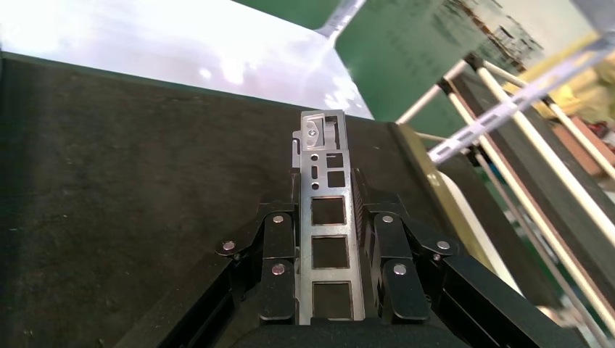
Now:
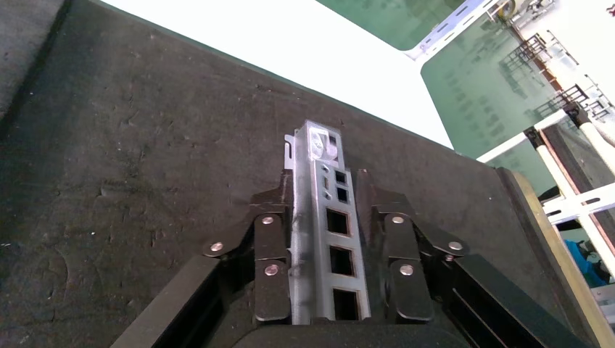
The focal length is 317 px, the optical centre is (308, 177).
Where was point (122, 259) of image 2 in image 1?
[87, 228]
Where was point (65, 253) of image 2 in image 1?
[50, 229]
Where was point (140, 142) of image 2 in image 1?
[82, 156]
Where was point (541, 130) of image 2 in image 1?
[450, 80]
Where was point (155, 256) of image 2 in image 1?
[108, 224]
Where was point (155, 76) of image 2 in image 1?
[83, 107]
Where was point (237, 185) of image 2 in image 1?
[158, 172]
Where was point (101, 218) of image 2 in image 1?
[67, 207]
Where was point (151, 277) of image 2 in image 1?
[109, 236]
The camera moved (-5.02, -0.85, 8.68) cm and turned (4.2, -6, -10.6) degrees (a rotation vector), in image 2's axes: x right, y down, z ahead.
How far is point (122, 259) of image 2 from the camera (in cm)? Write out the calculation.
In image 1: (87, 228)
Lens distortion: small
With the camera's turn undone = (87, 228) rotated by (-4.2, 6, 10.6) degrees = (124, 211)
Shift in y = 211 - 259 = -48 px
Pixels from centre = 211 - 177 = 34 px
Depth = (focal length * move down - pixels from centre * move ahead) / shift = (317 * (-0.85) - 34 * 8.68) / (-48) = (-269.45 - 295.12) / (-48) = -564.57 / (-48) = 11.8 cm
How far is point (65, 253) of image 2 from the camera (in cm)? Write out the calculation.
In image 1: (50, 229)
Lens distortion: small
With the camera's turn undone = (50, 229) rotated by (-4.2, 6, 10.6) degrees = (92, 206)
Shift in y = 206 - 253 = -47 px
Pixels from centre = 206 - 177 = 29 px
Depth = (focal length * move down - pixels from centre * move ahead) / shift = (317 * (-0.85) - 29 * 8.68) / (-47) = (-269.45 - 251.72) / (-47) = -521.17 / (-47) = 11.1 cm
